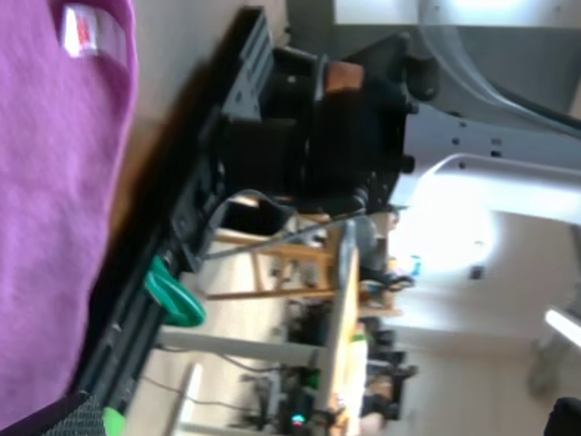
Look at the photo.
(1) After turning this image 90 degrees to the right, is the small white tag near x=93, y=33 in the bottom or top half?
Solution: top
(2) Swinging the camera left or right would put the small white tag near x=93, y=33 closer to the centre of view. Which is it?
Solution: left
